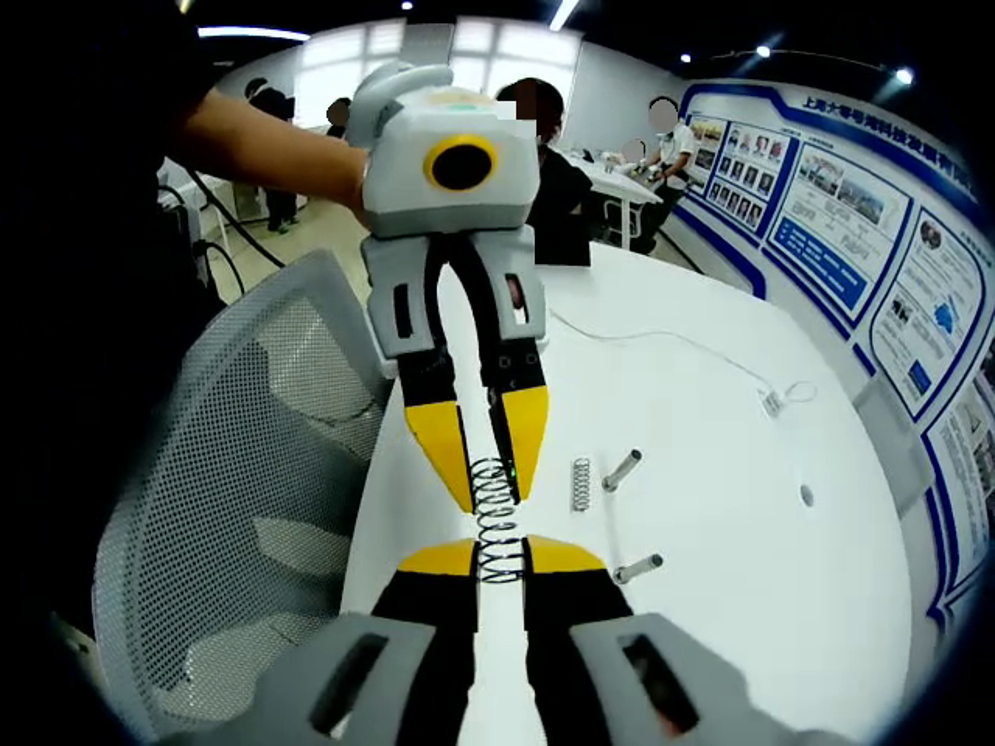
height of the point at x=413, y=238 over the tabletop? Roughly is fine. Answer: About 209 mm
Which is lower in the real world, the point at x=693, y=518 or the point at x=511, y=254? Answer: The point at x=693, y=518
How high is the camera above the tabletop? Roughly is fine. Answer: About 270 mm
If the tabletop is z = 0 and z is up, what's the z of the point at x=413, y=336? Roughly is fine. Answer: About 183 mm
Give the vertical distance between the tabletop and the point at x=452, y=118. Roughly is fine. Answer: About 267 mm
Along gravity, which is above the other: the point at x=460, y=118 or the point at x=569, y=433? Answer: The point at x=460, y=118
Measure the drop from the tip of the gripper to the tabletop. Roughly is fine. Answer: About 138 mm
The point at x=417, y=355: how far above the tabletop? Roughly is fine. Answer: About 178 mm
